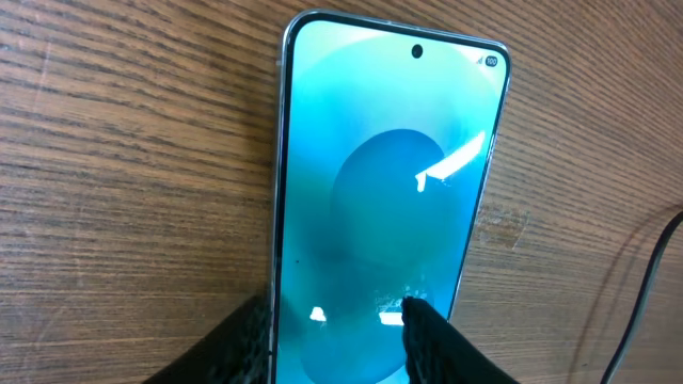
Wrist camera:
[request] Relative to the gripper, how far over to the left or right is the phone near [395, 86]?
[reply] 0.015 metres right
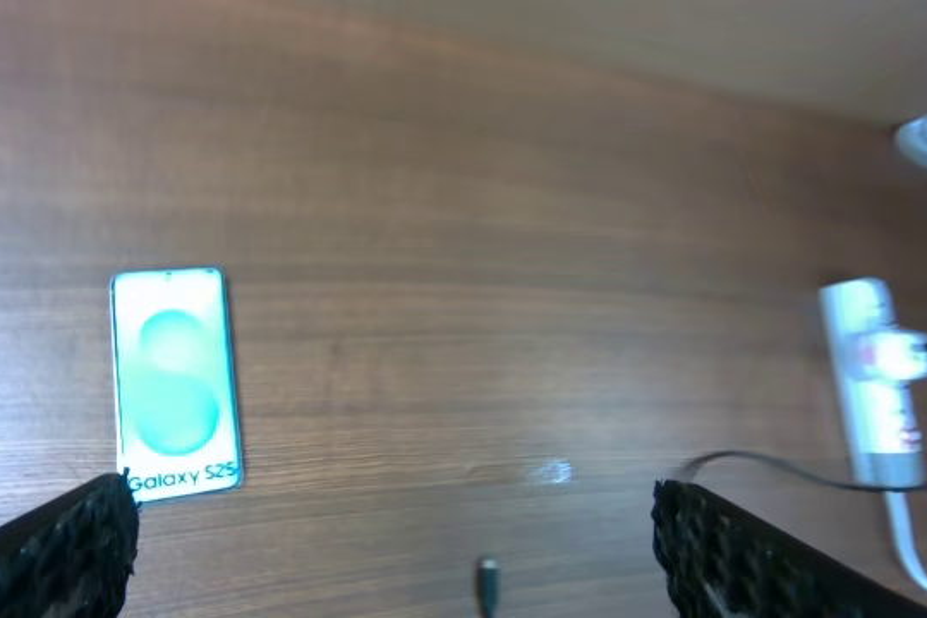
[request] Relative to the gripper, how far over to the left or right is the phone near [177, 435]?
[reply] 0.146 metres left
